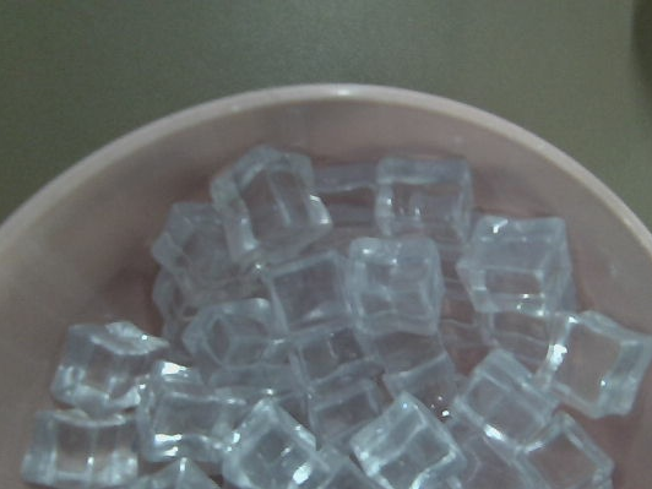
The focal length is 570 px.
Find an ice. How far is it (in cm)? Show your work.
Position in the image: (80, 454)
Edges: (30, 446), (137, 459)
Size in the image = sqrt((137 - 30)^2 + (459 - 446)^2) = 108 px
Actual size ≈ 2.9 cm
Distance from the camera = focal length * actual size / size in the image = 570 * 2.9 / 108 = 15.3 cm
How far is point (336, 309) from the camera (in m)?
0.168
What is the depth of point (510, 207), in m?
0.162
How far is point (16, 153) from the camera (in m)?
0.200
